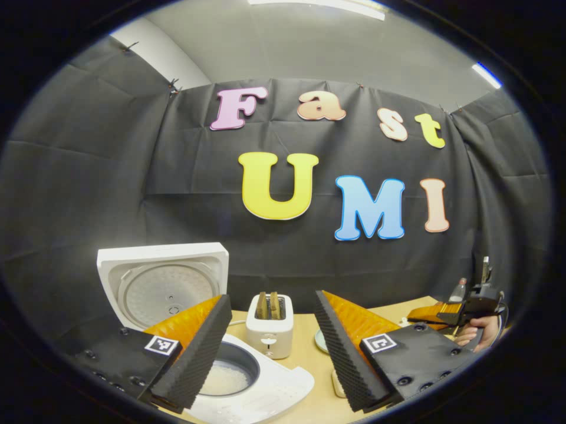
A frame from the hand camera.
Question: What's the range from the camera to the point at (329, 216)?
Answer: ~0.800 meters.

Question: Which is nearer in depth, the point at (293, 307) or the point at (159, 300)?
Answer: The point at (159, 300).

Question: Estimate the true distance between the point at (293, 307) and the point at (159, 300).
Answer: ~0.684 meters.

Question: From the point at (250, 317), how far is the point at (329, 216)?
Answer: ~0.554 meters.

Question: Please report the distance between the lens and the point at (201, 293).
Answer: ~0.339 meters.

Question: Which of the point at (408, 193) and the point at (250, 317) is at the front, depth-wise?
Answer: The point at (250, 317).

